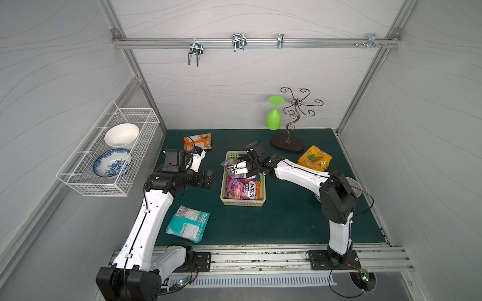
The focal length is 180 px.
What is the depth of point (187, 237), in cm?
79.7
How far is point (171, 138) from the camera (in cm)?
120.1
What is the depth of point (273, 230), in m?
0.836
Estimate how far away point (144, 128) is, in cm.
70.0
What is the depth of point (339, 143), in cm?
120.1
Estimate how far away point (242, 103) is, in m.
1.123
